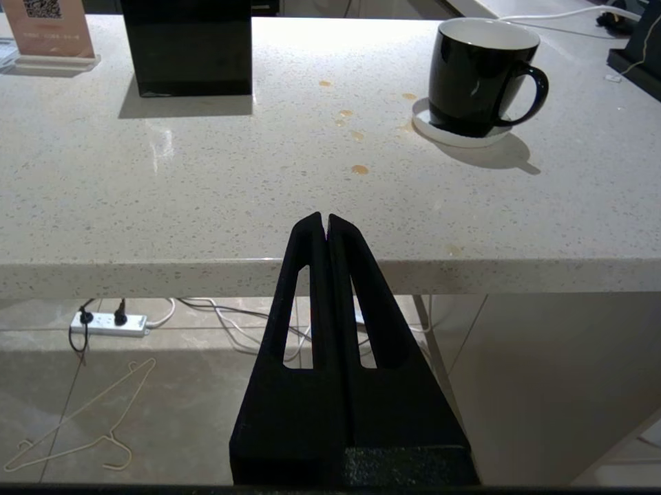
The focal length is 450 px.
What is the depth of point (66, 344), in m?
1.290
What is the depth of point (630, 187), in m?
0.416
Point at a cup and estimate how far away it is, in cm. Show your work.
Pixel: (486, 49)
Edges: (429, 76), (547, 80)
Span in pixels = sqrt((547 - 429)^2 + (80 - 76)^2) = 118 px
True span: about 10.6 cm
Distance from the camera = focal length * true span / span in pixels = 450 * 10.6 / 118 = 40.4 cm
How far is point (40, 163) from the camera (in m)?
0.423
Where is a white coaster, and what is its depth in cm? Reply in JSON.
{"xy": [461, 141], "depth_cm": 45.9}
